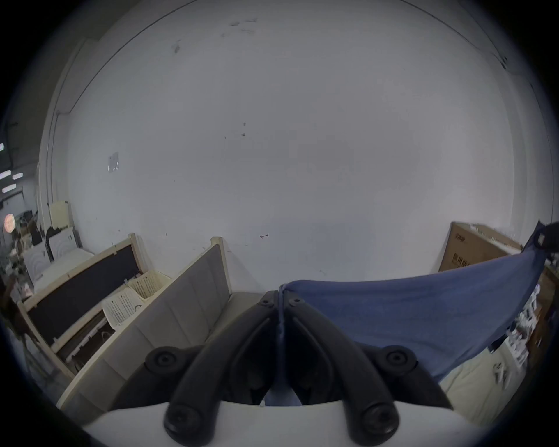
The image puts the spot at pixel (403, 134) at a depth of 62.3 cm.
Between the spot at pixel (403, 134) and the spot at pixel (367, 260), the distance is 73.2 cm.
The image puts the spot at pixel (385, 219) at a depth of 77.3 cm.
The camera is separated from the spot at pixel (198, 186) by 87.1 cm.
